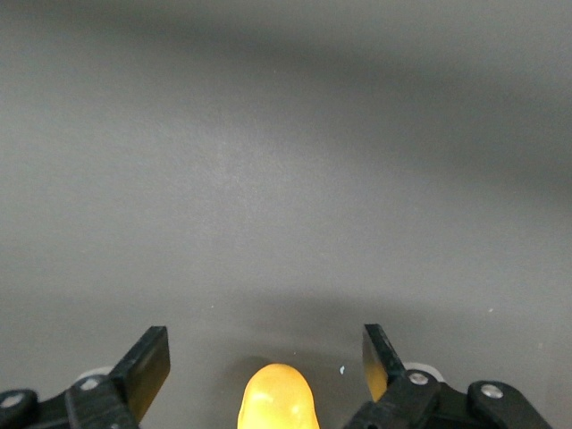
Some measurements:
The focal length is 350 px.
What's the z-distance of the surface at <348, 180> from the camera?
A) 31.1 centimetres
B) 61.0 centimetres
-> A
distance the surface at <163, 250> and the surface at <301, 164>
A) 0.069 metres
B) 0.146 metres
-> B
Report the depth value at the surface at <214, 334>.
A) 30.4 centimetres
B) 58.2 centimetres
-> A
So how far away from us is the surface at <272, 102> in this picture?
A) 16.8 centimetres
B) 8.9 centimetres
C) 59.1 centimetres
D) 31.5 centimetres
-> D
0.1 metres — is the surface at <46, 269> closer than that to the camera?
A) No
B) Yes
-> A
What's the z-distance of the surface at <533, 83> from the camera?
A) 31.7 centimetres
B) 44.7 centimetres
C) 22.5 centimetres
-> A
